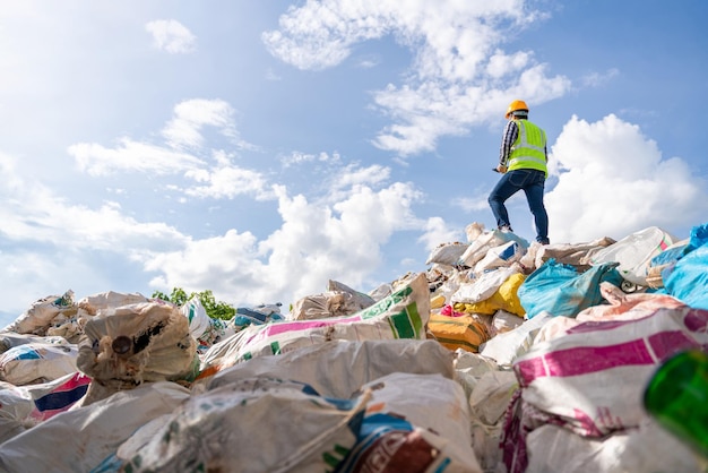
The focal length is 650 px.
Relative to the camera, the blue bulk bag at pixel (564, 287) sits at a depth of 4.9 m.
